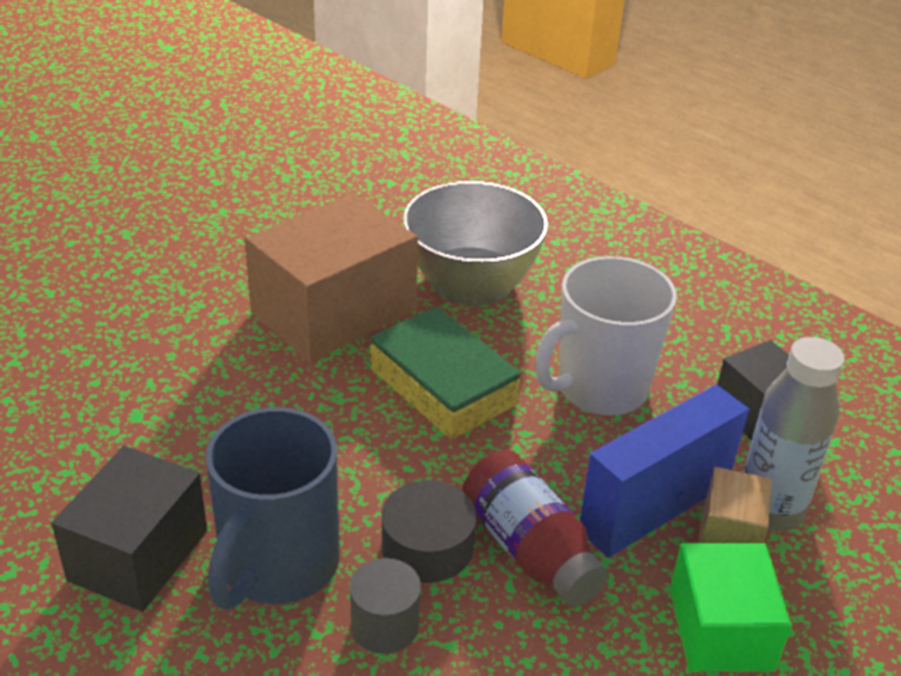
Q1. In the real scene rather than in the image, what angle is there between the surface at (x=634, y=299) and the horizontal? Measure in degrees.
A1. 86

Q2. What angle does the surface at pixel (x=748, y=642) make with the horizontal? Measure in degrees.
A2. 90

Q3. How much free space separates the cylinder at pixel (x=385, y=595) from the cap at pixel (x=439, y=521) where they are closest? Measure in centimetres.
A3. 1.6

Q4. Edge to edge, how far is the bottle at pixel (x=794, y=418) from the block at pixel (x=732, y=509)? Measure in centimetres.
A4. 0.4

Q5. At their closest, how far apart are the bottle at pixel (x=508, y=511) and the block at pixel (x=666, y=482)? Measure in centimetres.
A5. 1.3

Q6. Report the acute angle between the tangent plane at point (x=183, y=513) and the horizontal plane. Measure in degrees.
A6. 90

